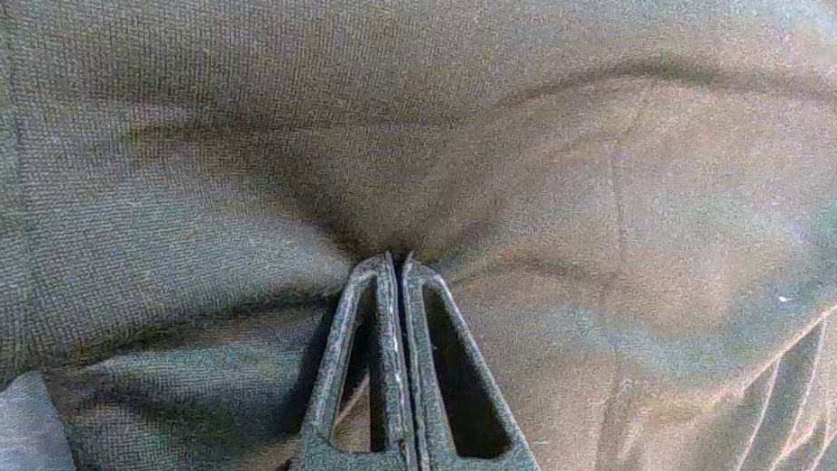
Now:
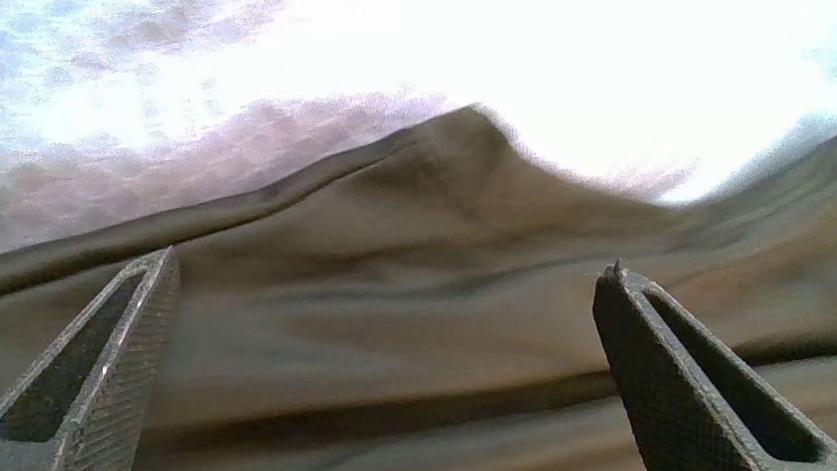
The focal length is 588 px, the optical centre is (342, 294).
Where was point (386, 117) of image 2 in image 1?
out of view
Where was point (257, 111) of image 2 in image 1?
out of view
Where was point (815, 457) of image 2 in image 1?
on the gripper
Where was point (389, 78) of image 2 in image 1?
out of view
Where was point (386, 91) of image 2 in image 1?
out of view
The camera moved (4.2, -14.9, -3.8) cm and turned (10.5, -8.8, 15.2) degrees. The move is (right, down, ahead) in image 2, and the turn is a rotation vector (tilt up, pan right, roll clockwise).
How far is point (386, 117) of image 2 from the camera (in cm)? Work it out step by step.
In image 1: out of view, so can't triangulate
Depth: about 16.8 cm
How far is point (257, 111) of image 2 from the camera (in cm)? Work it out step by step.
In image 1: out of view, so can't triangulate
Depth: about 15.3 cm
